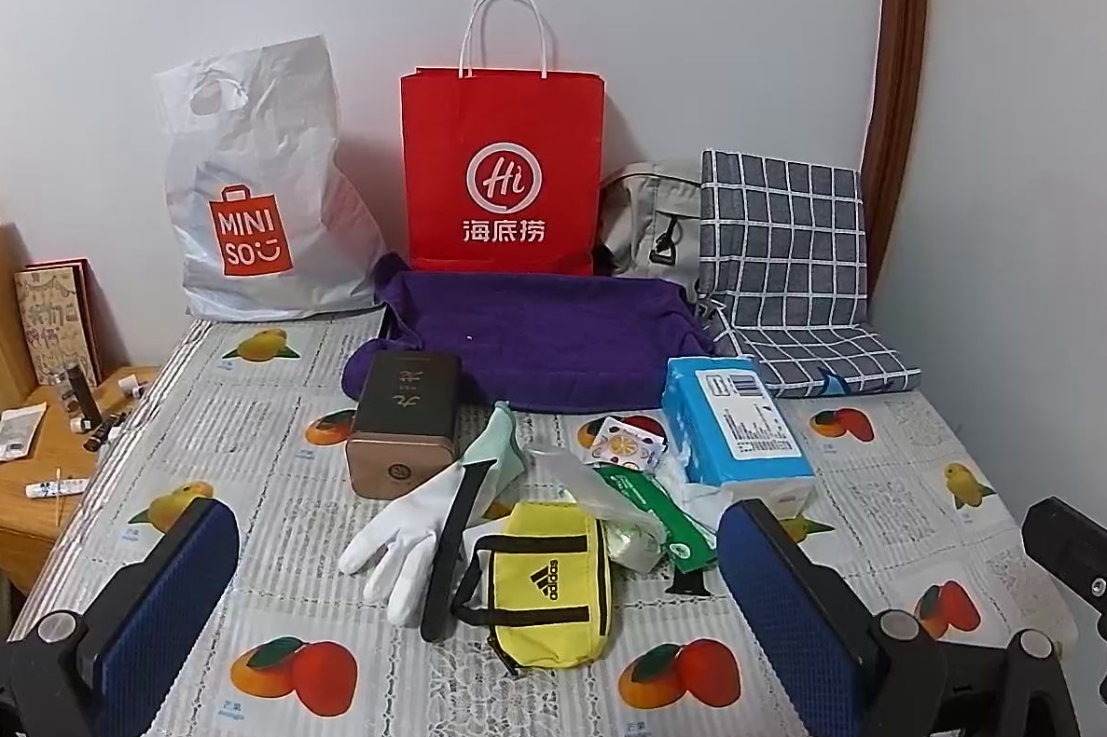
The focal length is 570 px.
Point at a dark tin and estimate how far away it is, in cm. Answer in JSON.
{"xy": [402, 434], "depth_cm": 41.3}
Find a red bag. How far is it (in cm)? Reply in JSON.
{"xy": [501, 173], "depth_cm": 63.1}
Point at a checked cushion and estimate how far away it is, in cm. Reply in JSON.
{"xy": [787, 262], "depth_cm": 63.0}
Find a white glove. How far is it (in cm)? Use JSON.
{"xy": [395, 546], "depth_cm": 35.5}
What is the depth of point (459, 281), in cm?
68.8
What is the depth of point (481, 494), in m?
0.406
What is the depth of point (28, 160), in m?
0.681
